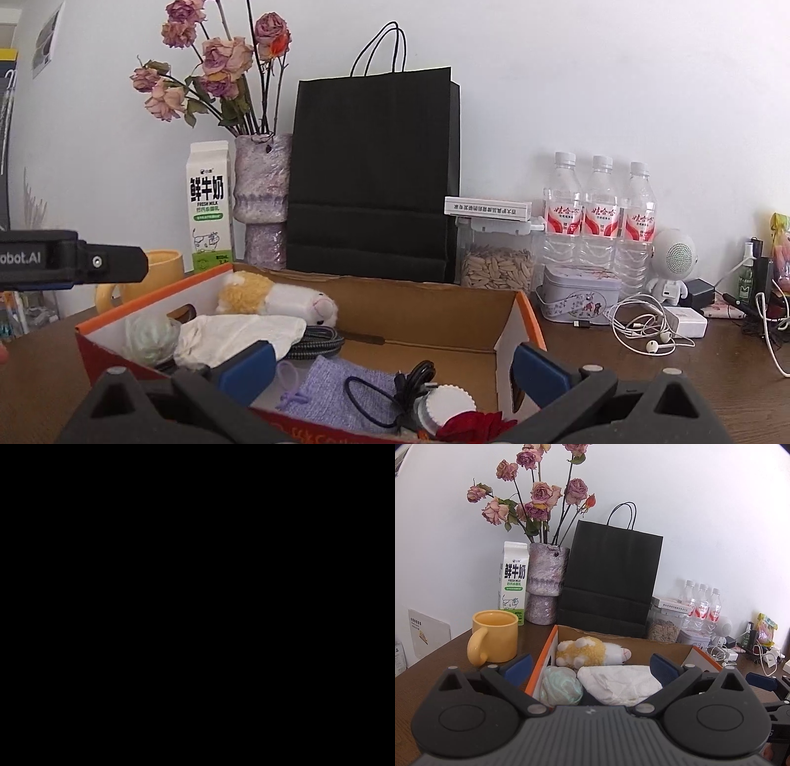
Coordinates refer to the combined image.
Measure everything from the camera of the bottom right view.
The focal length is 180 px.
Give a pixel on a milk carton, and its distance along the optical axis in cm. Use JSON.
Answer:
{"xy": [512, 583], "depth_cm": 46.4}

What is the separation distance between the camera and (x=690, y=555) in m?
0.585

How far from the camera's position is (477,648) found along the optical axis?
24.8 centimetres

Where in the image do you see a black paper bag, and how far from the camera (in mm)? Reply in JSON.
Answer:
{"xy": [610, 577], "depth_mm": 512}

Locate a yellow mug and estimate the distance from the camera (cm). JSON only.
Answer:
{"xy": [494, 636], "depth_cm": 29.0}

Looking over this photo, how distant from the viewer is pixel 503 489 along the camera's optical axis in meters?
0.552

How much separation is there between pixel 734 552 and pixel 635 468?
0.516m

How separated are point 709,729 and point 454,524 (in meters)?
0.939

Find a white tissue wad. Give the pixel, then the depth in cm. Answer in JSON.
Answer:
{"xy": [621, 683], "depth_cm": 22.2}

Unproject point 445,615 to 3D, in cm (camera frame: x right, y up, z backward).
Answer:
(-69.9, -3.0, -67.8)

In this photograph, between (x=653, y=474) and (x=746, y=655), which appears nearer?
(x=653, y=474)

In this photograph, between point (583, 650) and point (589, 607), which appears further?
point (589, 607)

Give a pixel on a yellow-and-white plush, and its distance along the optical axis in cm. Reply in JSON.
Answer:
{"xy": [590, 651], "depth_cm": 29.1}

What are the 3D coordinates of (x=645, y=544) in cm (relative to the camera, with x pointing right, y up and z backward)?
(15.1, 18.3, -48.4)

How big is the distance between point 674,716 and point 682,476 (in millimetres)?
788

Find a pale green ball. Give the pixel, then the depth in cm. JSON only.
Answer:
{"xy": [560, 688], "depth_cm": 20.3}

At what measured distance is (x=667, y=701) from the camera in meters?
0.062

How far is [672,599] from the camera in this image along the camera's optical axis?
624 mm

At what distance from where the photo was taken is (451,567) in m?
0.627

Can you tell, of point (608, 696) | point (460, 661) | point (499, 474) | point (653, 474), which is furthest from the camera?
point (653, 474)

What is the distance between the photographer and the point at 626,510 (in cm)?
55.7

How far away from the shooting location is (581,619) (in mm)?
537

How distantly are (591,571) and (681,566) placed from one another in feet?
1.108
